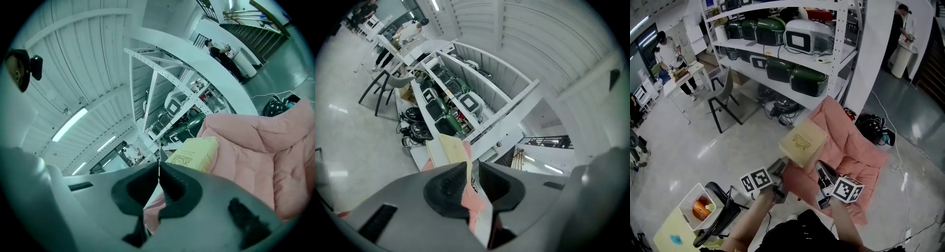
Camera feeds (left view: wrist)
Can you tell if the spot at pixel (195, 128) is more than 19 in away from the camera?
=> Yes
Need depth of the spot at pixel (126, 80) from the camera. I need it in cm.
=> Approximately 207.4 cm
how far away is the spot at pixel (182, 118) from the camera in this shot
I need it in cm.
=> Approximately 166.0 cm
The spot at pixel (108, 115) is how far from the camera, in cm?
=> Approximately 273.9 cm
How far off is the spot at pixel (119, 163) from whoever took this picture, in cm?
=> Approximately 444.7 cm
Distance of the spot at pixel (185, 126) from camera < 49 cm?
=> No
